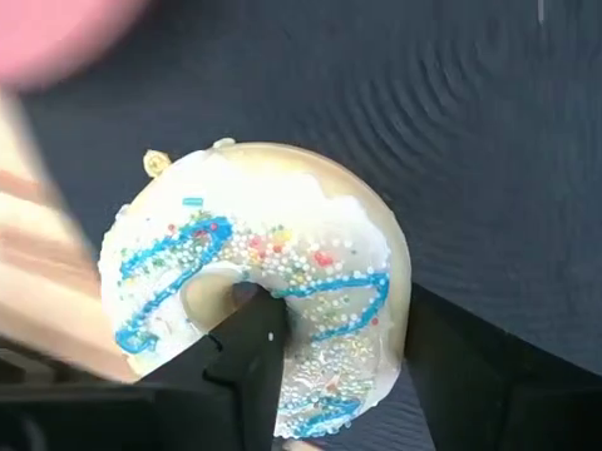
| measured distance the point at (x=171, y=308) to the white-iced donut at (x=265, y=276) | 2.5 cm |
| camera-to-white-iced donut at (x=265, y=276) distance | 9.0 cm |
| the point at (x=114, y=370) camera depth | 22.5 cm |
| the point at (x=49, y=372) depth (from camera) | 22.7 cm |
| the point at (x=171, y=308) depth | 9.6 cm |
